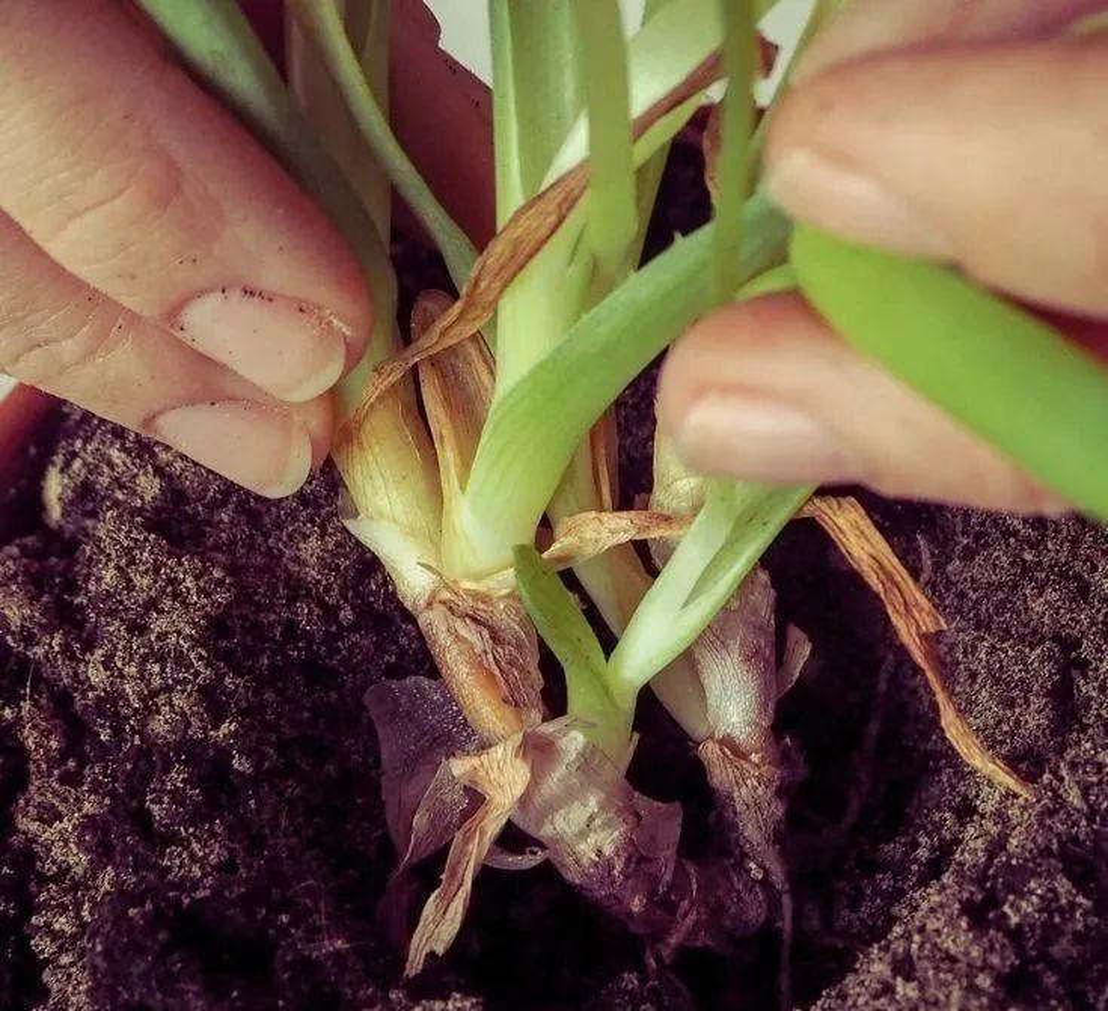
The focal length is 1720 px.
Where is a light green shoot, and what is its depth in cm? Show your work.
Position in the image: (573, 653)
Edge pixels: (523, 547), (621, 758)
Size in pixels = √((621 − 523)² + (758 − 547)²) = 233 px
Real size ≈ 2.1 cm
Depth = focal length × real size / size in pixels = 1720 × 2.1 / 233 = 15.5 cm
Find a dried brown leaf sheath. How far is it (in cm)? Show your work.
Position in the image: (516, 252)
Edge pixels: (350, 424), (712, 56)
Size in pixels = √((712 − 350)² + (424 − 56)²) = 516 px
Real size ≈ 4.3 cm
Depth = focal length × real size / size in pixels = 1720 × 4.3 / 516 = 14.3 cm
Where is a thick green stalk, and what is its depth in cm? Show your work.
Position in the image: (588, 386)
Edge pixels: (456, 555), (757, 196)
Size in pixels = √((757 − 456)² + (555 − 196)²) = 468 px
Real size ≈ 3.9 cm
Depth = focal length × real size / size in pixels = 1720 × 3.9 / 468 = 14.3 cm
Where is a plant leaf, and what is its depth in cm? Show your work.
Position in the image: (909, 624)
Edge pixels: (828, 497), (1021, 796)
Size in pixels = √((1021 − 828)² + (796 − 497)²) = 356 px
Real size ≈ 3.2 cm
Depth = focal length × real size / size in pixels = 1720 × 3.2 / 356 = 15.5 cm
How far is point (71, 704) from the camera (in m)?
0.172
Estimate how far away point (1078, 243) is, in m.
0.107
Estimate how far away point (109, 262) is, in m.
0.147
